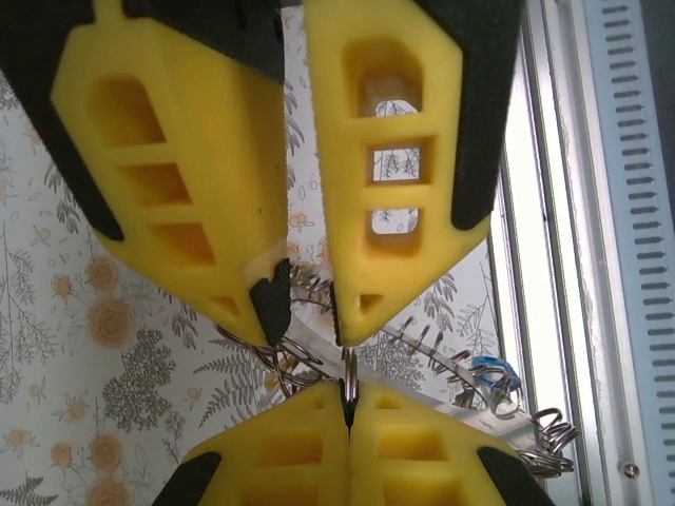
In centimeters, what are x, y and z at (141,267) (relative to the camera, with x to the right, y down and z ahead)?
(-3.7, 0.2, 7.5)

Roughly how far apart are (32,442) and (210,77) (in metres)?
0.411

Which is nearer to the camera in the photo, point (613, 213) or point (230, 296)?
point (230, 296)

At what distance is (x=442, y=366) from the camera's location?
30.7 centimetres

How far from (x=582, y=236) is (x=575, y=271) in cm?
2.6

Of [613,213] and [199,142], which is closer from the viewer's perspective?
[199,142]

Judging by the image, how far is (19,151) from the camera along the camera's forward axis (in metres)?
0.359

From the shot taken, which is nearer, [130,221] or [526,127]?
[130,221]

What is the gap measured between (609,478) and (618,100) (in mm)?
274

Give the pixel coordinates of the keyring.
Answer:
(306, 283)

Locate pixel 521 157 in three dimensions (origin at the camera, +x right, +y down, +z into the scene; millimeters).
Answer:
(137, -73, 310)

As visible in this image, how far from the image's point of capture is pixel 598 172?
0.302 m

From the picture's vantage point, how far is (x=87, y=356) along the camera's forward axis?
341mm

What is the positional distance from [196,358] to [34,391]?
148mm

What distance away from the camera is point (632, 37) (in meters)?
0.304

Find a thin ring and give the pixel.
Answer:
(347, 371)

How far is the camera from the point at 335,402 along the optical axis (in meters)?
0.081

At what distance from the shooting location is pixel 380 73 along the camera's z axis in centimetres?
6.2

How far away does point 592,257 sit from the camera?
0.299 metres
